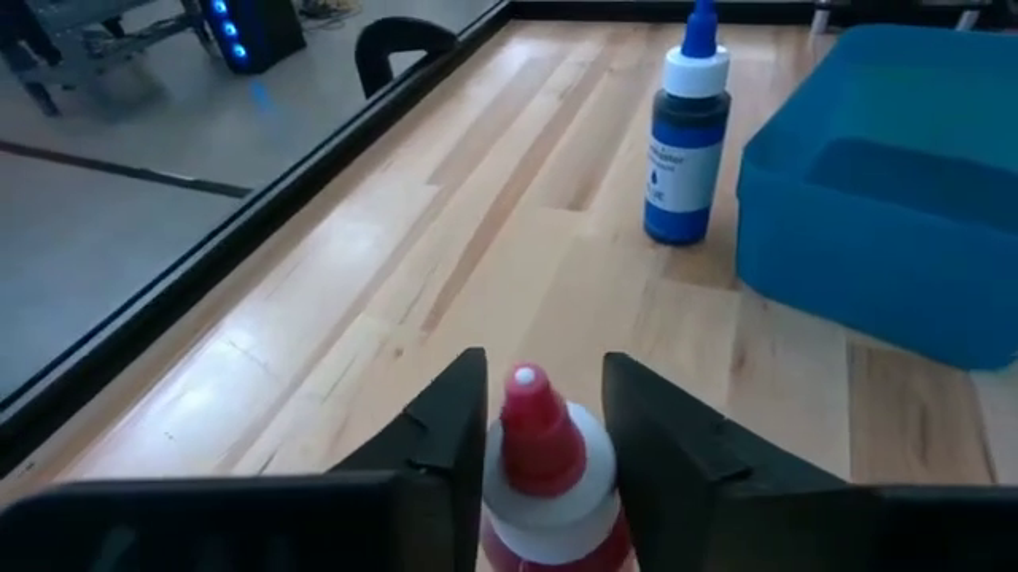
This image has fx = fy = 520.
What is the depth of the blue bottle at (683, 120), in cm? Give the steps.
True size ≈ 3.3 cm
Edge pixels: (652, 115), (726, 128)
Size in pixels = sqrt((726 - 652)^2 + (128 - 115)^2) = 75 px
Distance from the camera = focal length * true size / size in pixels = 520 * 3.3 / 75 = 22.9 cm
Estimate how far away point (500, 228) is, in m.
0.303
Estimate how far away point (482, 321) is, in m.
0.251
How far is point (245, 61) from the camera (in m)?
3.028
